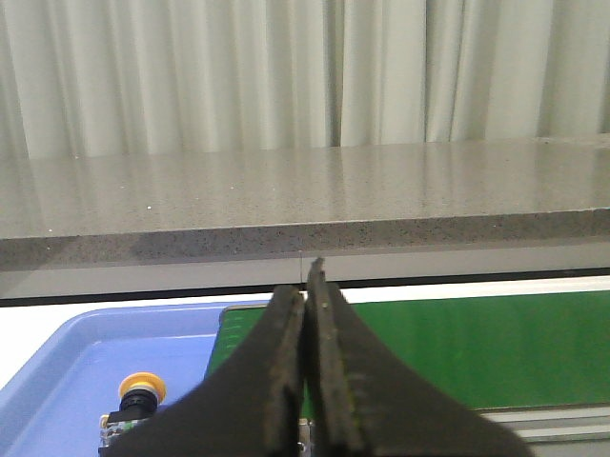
If the picture were reflected across its vertical centre line, is the green belt at pixel 476,347 then to the left or right of the button at pixel 140,383? -> Left.
With zero at the image's left edge, would a horizontal ruler reading at the button at pixel 140,383 exceed one at the green belt at pixel 476,347? -> No.
